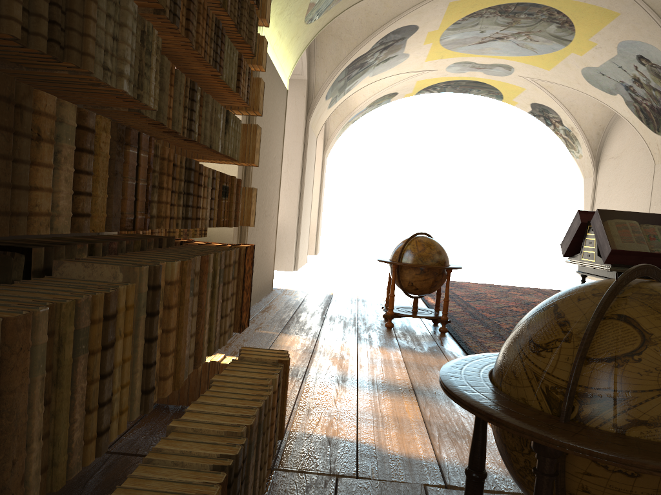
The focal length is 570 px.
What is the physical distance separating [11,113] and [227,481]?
1438mm

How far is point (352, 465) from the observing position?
3.55 meters

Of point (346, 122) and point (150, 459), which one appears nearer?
point (150, 459)

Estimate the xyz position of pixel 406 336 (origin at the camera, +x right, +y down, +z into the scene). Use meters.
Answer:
(1.05, 1.07, 7.89)

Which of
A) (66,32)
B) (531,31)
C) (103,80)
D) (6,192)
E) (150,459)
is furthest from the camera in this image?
(531,31)

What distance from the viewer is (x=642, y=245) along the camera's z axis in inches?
296

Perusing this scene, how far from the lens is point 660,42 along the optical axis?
1450 centimetres

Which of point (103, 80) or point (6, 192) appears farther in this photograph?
point (103, 80)

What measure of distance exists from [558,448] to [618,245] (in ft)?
22.3

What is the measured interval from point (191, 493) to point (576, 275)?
24997 millimetres

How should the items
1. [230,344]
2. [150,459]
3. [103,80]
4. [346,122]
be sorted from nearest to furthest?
[103,80] → [150,459] → [230,344] → [346,122]

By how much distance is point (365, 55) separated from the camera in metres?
15.9

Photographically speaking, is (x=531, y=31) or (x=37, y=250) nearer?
(x=37, y=250)

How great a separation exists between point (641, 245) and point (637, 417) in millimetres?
6787

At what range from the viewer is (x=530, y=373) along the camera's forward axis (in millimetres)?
1802

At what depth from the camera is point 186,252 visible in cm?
303

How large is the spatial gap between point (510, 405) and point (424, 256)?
6.55 metres

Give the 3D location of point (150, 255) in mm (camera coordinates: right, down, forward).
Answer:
(-849, -16, 2702)

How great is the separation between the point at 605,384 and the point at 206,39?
210 cm

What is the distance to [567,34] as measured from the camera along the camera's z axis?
16.3 m

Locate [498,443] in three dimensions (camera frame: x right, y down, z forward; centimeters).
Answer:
(58, 63, 197)

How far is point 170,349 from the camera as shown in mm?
2419

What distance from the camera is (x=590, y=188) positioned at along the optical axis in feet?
77.7
